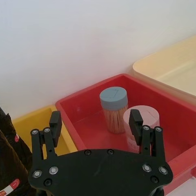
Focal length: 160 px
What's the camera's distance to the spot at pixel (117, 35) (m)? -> 0.378 metres or so.
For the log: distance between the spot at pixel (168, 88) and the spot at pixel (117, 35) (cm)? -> I'd say 17.4 centimetres.
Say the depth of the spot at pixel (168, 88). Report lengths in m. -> The spot at pixel (168, 88) sits about 0.294 metres away.
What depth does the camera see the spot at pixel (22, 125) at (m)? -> Around 0.315 metres.
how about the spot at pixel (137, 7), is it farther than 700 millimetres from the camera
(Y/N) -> N.
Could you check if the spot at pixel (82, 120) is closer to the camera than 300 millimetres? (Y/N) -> N.
